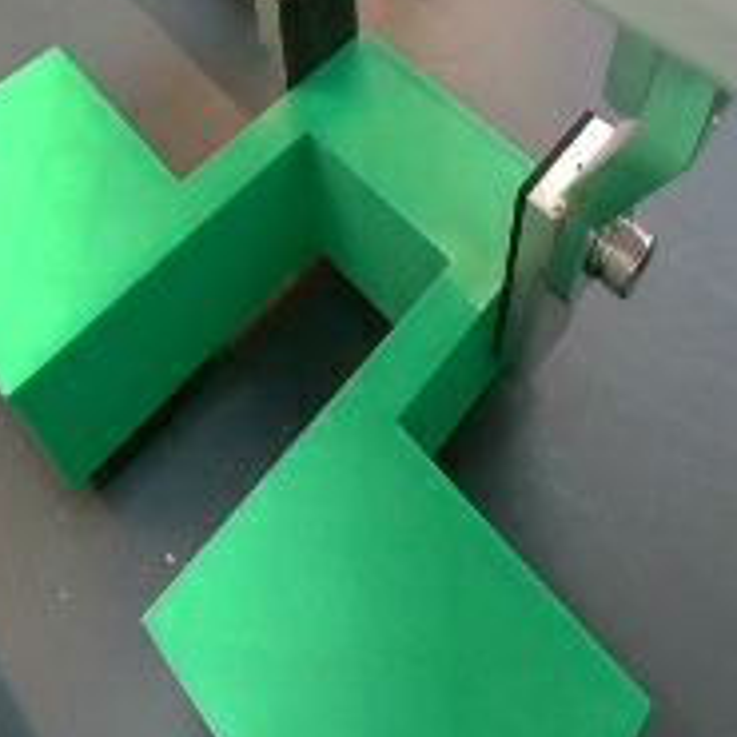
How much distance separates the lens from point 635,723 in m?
0.10

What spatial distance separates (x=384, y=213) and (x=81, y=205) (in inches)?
2.75

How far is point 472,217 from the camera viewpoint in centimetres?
14.1

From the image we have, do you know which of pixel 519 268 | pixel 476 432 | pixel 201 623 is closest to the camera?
pixel 201 623

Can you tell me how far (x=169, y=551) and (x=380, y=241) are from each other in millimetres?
73

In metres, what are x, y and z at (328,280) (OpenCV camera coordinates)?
(-0.011, -0.018, 0.167)

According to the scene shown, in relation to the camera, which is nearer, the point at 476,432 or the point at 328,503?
the point at 328,503

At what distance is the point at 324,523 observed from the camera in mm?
111

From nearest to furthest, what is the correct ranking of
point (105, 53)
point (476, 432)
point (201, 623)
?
point (201, 623)
point (476, 432)
point (105, 53)

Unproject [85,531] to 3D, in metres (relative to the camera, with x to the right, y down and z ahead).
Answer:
(-0.063, 0.027, 0.139)

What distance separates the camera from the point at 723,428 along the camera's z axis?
0.15 metres

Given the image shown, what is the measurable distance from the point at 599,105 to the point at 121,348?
152 millimetres

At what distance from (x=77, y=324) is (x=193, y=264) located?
27 mm

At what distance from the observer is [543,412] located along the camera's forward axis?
0.15 metres

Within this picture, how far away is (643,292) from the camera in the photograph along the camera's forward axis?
0.16 meters

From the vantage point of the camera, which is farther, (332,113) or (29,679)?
(332,113)

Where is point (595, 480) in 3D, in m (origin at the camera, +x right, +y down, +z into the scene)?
(0.053, 0.019, 0.143)

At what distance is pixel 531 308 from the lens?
0.13 meters

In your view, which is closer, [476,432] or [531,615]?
[531,615]

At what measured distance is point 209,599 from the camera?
0.345ft

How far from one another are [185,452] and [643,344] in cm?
11.6

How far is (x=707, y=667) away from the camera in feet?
0.41

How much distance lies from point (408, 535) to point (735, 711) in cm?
7.4
